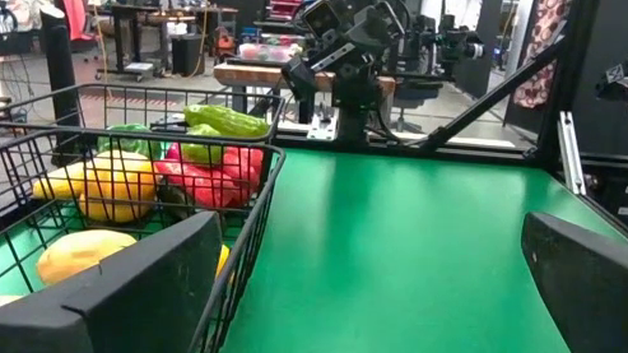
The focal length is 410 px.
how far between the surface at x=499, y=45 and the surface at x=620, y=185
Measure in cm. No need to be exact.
416 cm.
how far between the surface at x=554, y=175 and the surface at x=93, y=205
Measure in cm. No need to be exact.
71 cm.
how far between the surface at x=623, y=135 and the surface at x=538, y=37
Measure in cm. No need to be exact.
157 cm.
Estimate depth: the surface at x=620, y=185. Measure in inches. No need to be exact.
28 in.
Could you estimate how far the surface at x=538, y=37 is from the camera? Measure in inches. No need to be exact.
147 in.
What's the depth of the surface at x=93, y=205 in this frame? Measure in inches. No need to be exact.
18 in.
